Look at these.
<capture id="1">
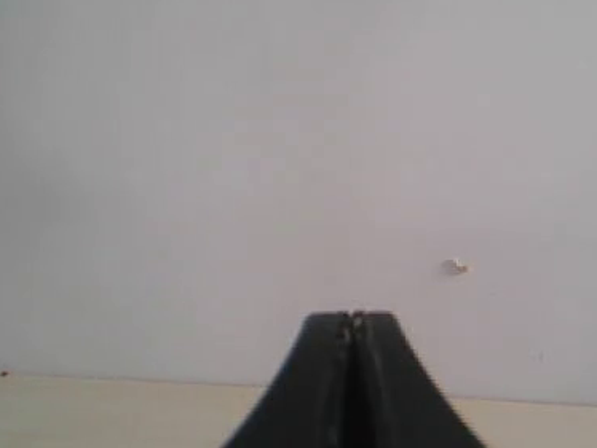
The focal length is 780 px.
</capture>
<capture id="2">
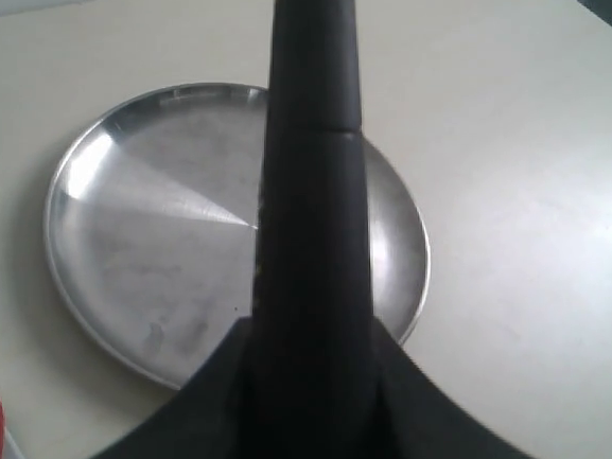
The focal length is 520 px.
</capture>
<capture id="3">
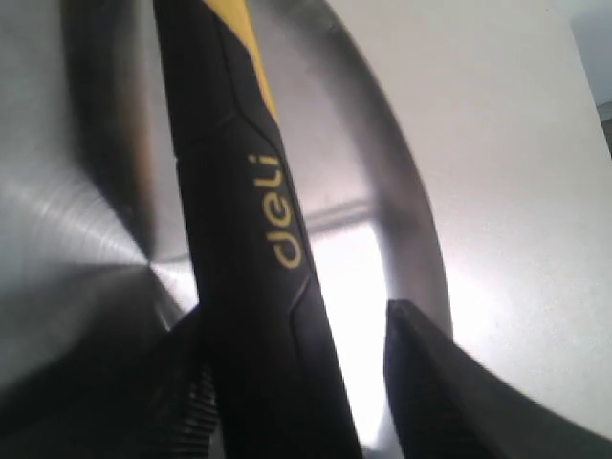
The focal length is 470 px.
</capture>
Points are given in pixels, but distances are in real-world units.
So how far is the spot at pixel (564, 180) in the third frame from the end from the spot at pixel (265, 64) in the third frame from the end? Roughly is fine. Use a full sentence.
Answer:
From the spot at pixel (564, 180) in the third frame from the end to the spot at pixel (265, 64) in the third frame from the end it is 28 cm.
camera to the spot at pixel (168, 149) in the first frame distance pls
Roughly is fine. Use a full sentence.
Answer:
The range from the camera to the spot at pixel (168, 149) in the first frame is 68 cm.
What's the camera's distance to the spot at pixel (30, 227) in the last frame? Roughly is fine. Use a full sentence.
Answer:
The spot at pixel (30, 227) in the last frame is at a depth of 11 cm.
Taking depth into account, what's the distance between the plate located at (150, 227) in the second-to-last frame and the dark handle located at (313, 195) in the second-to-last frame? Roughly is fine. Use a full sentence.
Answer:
distance from the plate located at (150, 227) in the second-to-last frame to the dark handle located at (313, 195) in the second-to-last frame is roughly 27 cm
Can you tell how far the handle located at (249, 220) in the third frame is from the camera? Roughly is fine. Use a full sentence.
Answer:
The range from the camera to the handle located at (249, 220) in the third frame is 10 cm.
